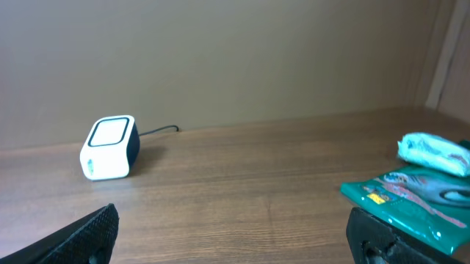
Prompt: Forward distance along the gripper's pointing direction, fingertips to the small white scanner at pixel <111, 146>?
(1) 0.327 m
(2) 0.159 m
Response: (1)

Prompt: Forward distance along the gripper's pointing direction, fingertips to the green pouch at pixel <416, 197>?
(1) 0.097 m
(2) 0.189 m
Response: (2)

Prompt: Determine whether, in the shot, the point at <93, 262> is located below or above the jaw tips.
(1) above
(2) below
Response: (2)

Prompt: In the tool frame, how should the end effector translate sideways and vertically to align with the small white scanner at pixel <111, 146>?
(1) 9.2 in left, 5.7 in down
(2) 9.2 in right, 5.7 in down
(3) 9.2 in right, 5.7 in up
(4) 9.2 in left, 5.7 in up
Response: (1)

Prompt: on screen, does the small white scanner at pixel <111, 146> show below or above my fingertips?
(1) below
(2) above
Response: (2)

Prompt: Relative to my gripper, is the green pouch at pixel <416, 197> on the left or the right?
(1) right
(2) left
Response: (1)

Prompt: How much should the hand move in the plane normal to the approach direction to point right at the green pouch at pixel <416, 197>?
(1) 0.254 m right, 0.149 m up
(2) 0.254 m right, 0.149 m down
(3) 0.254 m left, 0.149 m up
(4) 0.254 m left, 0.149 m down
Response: (2)

